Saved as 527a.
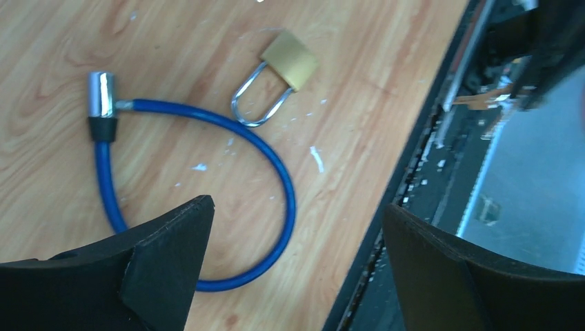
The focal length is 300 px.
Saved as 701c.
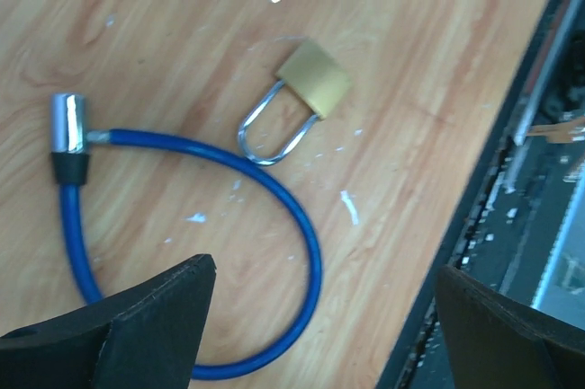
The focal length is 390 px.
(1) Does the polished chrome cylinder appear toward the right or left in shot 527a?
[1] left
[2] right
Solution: [1] left
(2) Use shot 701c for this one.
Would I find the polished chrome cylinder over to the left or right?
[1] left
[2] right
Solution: [1] left
